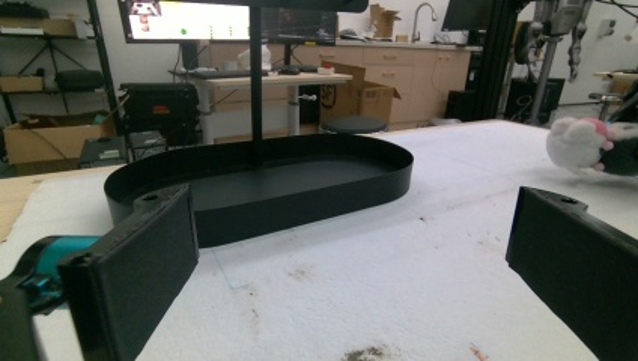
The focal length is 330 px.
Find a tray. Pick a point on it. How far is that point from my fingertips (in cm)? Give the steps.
Where the fingertips would meet: at (347, 202), depth ≈ 11.4 cm
Tray: at (259, 187), depth ≈ 33.7 cm
Forward = object depth - fingertip depth = 33.7 - 11.4 = 22.3 cm
Right of the fingertips ≈ -7.1 cm
Down from the fingertips ≈ 0.0 cm
Straight-line distance = sqrt(forward^2 + right^2 + down^2) = sqrt(22.3^2 + (-7.1)^2 + 0.0^2) = 23.4 cm
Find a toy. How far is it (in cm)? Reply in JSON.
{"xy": [575, 142], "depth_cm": 34.4}
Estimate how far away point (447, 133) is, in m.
0.578
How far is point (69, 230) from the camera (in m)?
0.252
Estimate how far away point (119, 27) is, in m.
2.461
